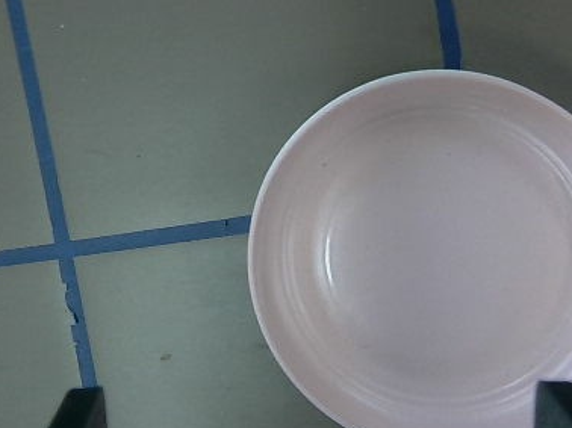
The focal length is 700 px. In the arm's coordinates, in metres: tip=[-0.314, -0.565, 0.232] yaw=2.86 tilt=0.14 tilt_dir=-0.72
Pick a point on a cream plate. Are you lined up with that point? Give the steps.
Cream plate: at (447, 257)
Going straight down, the gripper lands at: (341, 226)
Gap right in the picture ≈ 0.058 m
Gap up in the picture ≈ -0.018 m
Picture right, in the arm's axes = (cos(yaw), sin(yaw)) = (cos(2.86), sin(2.86)) = (-0.961, 0.278)
Picture up, in the arm's axes = (-sin(yaw), cos(yaw)) = (-0.278, -0.961)
Move = gap right × picture right + gap up × picture up = 0.058 × (-0.961, 0.278) + (-0.018) × (-0.278, -0.961) = (-0.051, 0.033) m
New position = tip + move = (-0.314, -0.565) + (-0.051, 0.033) = (-0.365, -0.532) m
Distance to move = √((-0.051)² + 0.033²) = 0.061 m
Lined up (within 0.02 m)? 0.061 ≥ 0.02, so no
